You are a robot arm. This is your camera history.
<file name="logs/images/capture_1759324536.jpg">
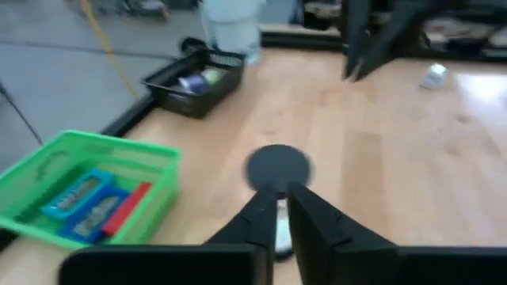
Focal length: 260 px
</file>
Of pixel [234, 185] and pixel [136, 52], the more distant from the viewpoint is pixel [136, 52].
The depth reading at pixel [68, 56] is 277.5 centimetres.
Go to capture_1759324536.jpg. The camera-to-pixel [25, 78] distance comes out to 239.2 centimetres.
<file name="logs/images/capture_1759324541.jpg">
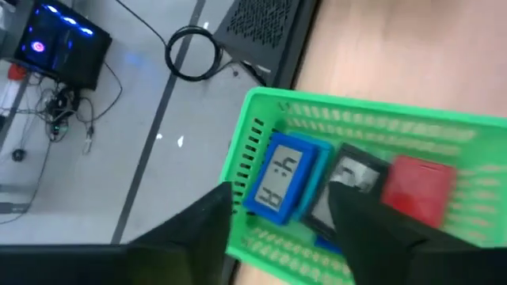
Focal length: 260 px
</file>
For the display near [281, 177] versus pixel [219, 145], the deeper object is pixel [219, 145].
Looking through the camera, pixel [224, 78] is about 131.6 centimetres away.
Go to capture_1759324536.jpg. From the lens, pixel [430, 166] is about 30.3 centimetres away.
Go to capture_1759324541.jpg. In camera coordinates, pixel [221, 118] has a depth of 126.7 centimetres.
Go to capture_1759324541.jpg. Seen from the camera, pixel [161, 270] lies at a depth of 4.5 centimetres.
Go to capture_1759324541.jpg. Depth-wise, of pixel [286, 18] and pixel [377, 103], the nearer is pixel [377, 103].
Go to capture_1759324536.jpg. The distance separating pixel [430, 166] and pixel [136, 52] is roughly 309.1 centimetres.
